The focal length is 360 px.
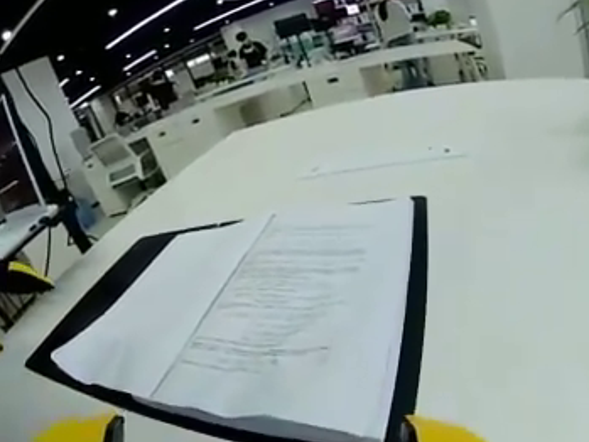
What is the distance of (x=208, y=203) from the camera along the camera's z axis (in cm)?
65.6

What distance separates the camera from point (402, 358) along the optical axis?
230 mm

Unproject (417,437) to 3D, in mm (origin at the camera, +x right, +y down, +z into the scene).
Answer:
(34, 54, 76)

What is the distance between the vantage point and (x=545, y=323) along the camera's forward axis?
0.685ft

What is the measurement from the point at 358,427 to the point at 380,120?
0.73 meters

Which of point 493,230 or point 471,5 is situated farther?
point 471,5

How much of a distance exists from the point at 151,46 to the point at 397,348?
6370 millimetres

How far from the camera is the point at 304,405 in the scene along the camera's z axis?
0.20 m

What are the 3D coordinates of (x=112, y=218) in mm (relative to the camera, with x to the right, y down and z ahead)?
(-1947, -71, 3497)

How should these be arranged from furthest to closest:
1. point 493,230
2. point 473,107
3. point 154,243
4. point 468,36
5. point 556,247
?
point 468,36
point 473,107
point 154,243
point 493,230
point 556,247

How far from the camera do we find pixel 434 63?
4.28 meters

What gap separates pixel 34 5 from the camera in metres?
2.47

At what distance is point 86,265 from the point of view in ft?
1.99

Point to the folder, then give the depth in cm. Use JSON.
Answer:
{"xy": [97, 302], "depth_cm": 45.3}

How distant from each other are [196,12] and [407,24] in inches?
137.56

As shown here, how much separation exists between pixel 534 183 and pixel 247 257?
0.37m

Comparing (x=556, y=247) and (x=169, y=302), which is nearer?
(x=556, y=247)

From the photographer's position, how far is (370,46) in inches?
180.17
